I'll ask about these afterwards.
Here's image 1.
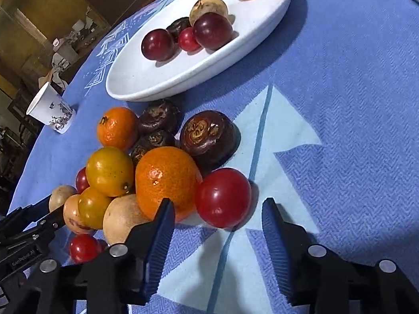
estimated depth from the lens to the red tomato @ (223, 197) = 12.2 centimeters
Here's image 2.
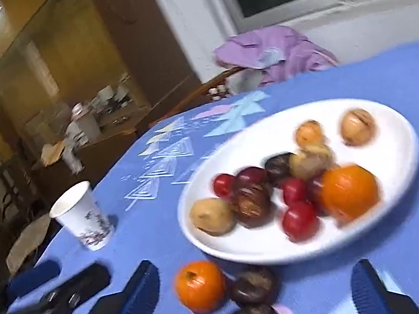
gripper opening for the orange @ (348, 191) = 4.4 centimeters
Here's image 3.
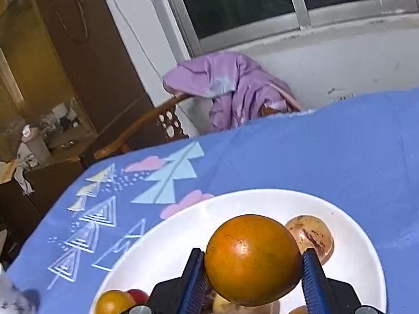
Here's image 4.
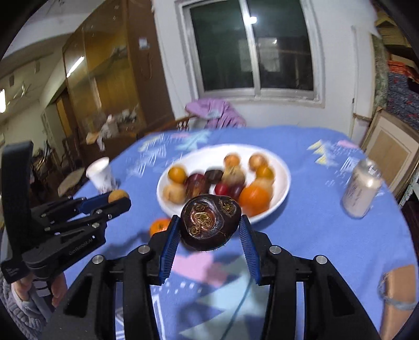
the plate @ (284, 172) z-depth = 28.5 centimeters
